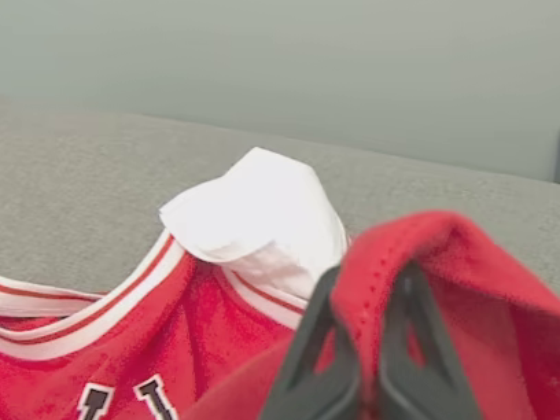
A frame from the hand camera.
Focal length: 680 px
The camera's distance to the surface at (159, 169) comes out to 0.490 meters.
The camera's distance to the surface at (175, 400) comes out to 0.310 meters.
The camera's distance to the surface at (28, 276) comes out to 0.417 meters.
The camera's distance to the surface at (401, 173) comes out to 0.459 meters.
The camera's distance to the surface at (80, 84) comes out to 0.931 meters.
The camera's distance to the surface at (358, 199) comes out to 0.433 meters.
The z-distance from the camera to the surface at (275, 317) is 0.337 meters.
